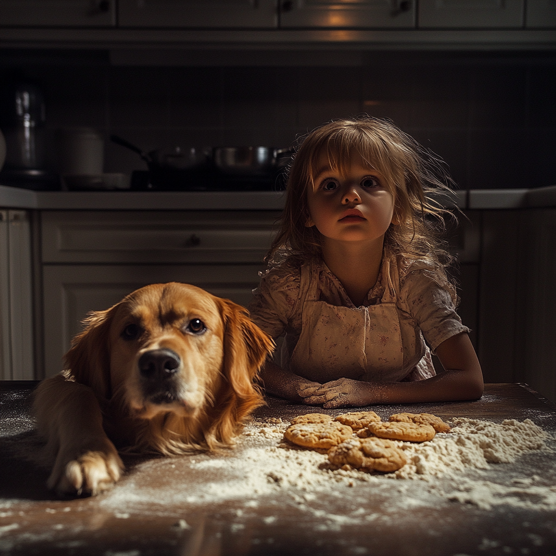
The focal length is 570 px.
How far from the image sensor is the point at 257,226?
223 cm

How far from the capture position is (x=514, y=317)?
2.31 metres

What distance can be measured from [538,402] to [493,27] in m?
2.05

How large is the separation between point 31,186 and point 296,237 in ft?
5.61

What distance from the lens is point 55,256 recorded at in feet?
7.33

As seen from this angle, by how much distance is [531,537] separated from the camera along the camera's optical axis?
51 centimetres

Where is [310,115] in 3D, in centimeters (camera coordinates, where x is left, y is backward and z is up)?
(-17, -298, 85)

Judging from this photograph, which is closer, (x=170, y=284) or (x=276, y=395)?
(x=170, y=284)

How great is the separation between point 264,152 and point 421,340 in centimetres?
125

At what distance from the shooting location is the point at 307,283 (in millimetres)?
1335

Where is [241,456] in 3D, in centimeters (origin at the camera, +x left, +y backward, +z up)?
(5, -72, -23)

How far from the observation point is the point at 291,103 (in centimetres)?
297

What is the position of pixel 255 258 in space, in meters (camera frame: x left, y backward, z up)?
(0.09, -2.24, 0.08)

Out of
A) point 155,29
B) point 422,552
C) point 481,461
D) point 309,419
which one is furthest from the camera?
point 155,29

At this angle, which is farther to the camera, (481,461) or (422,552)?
(481,461)

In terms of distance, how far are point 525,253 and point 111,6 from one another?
202 cm

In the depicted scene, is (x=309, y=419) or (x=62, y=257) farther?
(x=62, y=257)

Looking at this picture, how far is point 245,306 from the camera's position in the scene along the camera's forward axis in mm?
2201

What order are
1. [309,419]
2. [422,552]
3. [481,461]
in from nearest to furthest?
[422,552]
[481,461]
[309,419]

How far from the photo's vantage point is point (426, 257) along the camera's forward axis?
1333 mm

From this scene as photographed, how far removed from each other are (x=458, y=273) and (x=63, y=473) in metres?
1.91

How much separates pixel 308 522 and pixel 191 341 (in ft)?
1.10

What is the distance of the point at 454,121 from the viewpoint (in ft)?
9.80
